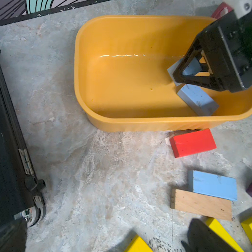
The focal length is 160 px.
> Give the lateral move that would center the gripper on the blue brick @ [196, 100]. Give it in centimeters.
right 14.4 cm
> Tell me the along-axis distance from the gripper's tips to the blue brick @ [196, 100]. Give it in centimeters.
19.1 cm
> Along the gripper's own up/down axis, how far is the blue brick @ [196, 100] from the gripper's pointing line? Give it in centimeters.
up 1.2 cm
